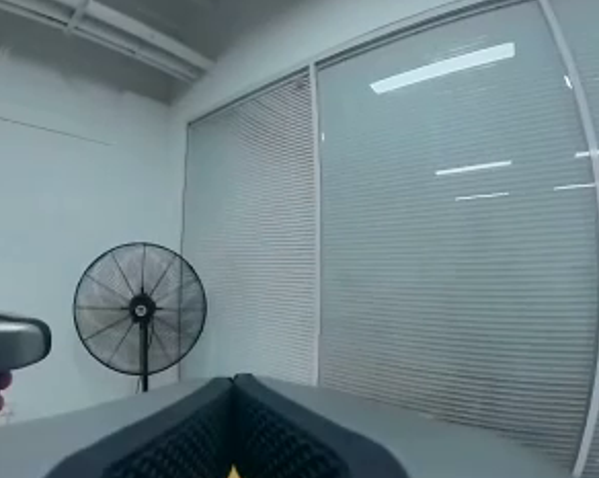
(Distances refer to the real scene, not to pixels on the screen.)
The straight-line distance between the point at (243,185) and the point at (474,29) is 1.38 m.
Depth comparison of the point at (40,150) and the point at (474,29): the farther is the point at (40,150).
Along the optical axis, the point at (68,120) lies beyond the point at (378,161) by 0.26 m.
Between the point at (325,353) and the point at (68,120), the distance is 2.09 m.
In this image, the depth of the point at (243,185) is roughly 1.79 m.
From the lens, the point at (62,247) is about 1.57 m away.
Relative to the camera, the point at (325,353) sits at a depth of 1.41 m.
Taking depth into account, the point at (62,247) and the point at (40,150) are 0.64 m apart.
